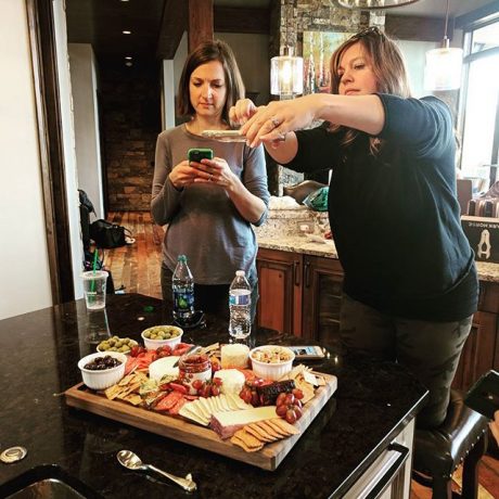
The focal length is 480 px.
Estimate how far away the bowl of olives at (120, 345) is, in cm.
123.3
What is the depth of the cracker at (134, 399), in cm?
96.6
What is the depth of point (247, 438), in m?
0.83
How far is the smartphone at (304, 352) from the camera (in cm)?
123.2
